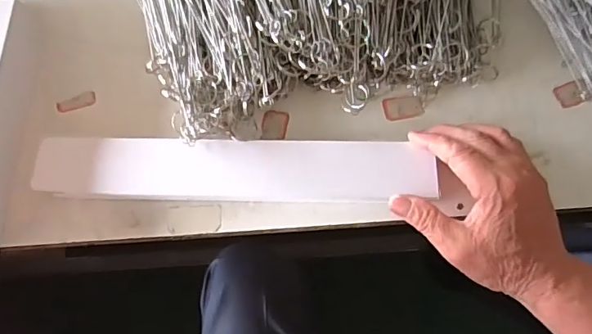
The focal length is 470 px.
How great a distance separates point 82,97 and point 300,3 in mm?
223

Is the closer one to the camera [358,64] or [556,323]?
[556,323]

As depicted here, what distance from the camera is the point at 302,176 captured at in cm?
40.7

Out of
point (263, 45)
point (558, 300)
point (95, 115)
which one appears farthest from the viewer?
point (95, 115)

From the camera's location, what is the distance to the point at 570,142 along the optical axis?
0.429 m

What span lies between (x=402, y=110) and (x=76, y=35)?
1.080ft

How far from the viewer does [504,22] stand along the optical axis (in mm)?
452

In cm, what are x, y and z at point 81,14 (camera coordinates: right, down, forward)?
(-21.9, -15.5, 48.0)

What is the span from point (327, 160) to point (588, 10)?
254 mm

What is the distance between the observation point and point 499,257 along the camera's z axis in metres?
0.343

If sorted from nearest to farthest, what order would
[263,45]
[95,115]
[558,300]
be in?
[558,300] < [263,45] < [95,115]

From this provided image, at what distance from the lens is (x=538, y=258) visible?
1.123ft

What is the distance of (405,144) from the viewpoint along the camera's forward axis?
0.399 m

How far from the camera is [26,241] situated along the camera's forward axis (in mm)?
405

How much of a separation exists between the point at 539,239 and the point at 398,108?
0.530 ft

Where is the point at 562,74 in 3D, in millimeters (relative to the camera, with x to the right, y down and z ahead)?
(247, -85, 437)

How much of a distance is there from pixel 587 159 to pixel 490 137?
118 millimetres

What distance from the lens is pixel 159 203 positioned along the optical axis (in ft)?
1.344

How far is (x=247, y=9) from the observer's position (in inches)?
15.62

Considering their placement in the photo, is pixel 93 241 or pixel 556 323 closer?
pixel 556 323

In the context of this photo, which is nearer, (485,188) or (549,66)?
(485,188)

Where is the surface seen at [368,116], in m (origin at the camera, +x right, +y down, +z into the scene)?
(0.066, -0.046, 0.429)

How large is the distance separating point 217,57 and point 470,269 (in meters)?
0.264
